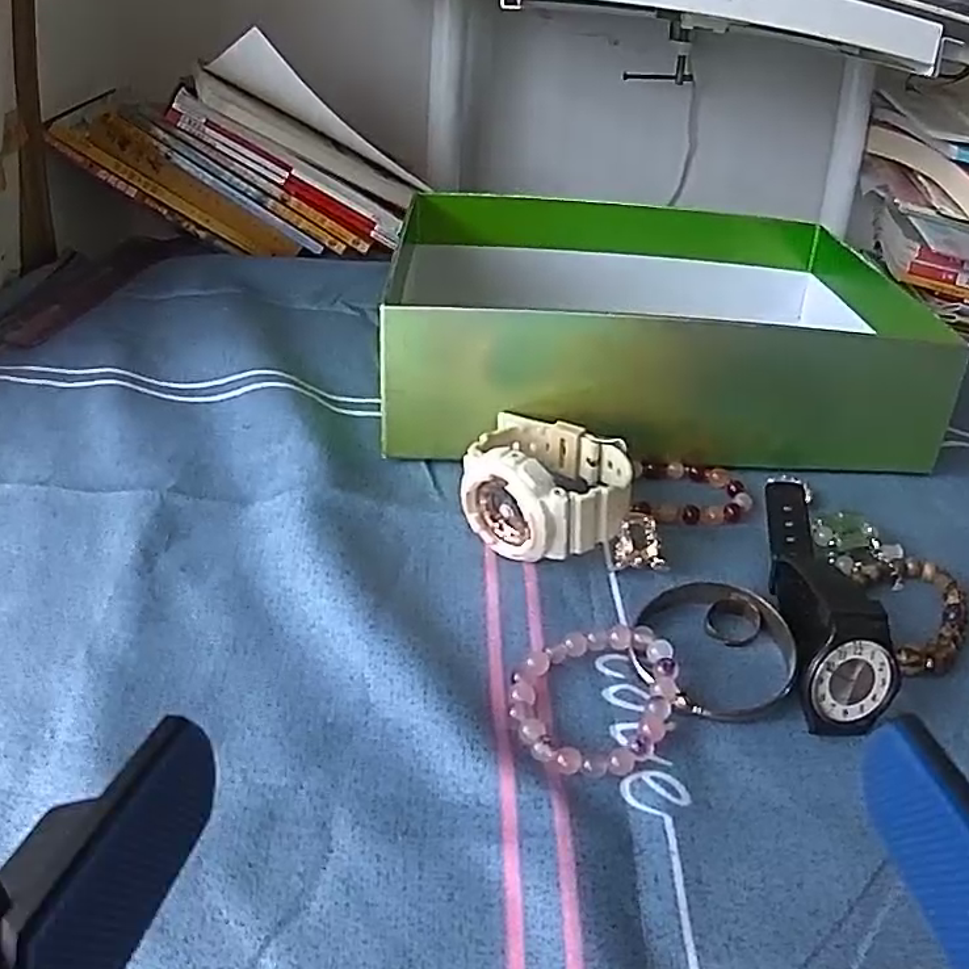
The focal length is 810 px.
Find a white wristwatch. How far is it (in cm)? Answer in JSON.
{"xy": [524, 515], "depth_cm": 29.4}
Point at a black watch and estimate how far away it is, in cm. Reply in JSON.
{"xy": [846, 640], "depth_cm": 23.1}
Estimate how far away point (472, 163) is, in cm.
67.9
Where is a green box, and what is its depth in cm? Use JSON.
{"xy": [707, 336], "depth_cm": 32.8}
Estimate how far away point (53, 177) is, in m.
0.495
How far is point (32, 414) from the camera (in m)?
0.368
